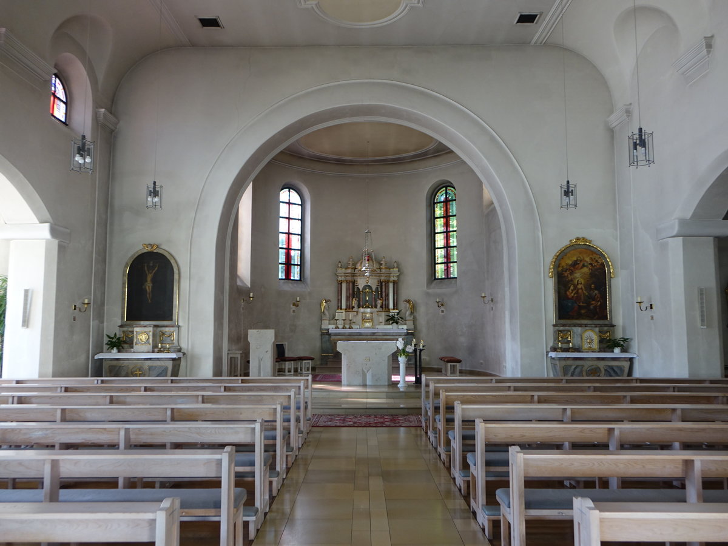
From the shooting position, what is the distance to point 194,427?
3.56 metres

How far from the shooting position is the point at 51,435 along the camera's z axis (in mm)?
3621

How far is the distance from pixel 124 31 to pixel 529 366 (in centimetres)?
1013

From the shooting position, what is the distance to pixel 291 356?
54.3 ft

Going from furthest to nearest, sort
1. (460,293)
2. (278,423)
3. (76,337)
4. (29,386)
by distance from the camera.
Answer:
(460,293) > (76,337) > (29,386) > (278,423)

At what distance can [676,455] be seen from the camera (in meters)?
2.84

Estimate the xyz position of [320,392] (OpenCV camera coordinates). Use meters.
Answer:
(-0.84, 2.31, 10.62)

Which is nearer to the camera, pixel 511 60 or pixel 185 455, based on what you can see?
pixel 185 455

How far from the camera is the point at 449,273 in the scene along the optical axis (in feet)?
58.2

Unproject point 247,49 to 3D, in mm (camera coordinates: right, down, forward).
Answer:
(-2466, -4720, 11648)

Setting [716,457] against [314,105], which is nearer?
[716,457]

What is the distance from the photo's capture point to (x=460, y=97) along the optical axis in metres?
11.5

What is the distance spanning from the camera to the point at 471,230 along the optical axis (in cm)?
1652

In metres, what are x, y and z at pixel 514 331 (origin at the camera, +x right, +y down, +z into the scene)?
(3.00, 1.16, 10.98)

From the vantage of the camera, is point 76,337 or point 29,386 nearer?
point 29,386

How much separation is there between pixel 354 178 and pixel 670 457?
16527mm

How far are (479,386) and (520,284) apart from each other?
4.74 m

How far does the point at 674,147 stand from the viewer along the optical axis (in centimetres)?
880

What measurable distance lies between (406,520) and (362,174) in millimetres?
15317

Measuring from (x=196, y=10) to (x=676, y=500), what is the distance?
34.9 ft

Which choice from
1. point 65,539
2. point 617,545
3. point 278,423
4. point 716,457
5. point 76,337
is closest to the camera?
point 65,539

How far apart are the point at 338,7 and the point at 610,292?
749 centimetres

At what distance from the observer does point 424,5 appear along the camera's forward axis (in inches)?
398
